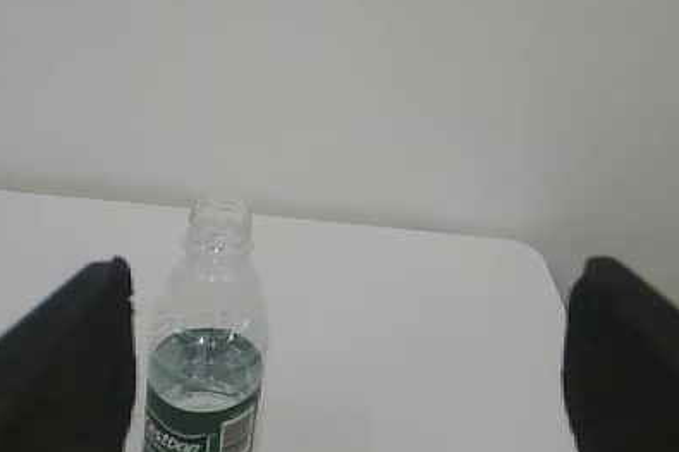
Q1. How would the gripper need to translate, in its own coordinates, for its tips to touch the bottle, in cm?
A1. 6.2 centimetres left, 18.9 centimetres down and 21.7 centimetres forward to reach the bottle.

